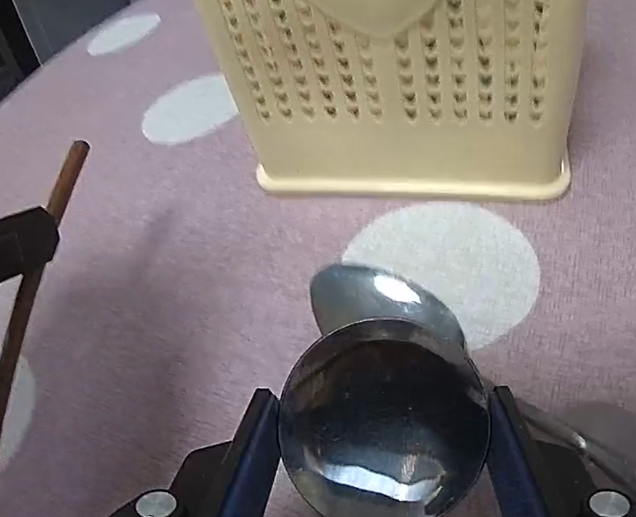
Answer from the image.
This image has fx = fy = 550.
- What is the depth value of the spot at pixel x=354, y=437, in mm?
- Approximately 108 millimetres.
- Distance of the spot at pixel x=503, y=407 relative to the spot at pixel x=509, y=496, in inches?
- Approximately 0.8 inches.
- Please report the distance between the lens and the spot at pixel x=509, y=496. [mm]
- Approximately 91 millimetres.
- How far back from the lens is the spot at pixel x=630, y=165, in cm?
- Approximately 20.3 centimetres.
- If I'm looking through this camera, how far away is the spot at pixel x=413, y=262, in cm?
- Approximately 19.4 centimetres.
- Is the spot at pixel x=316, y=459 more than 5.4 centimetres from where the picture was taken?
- Yes.
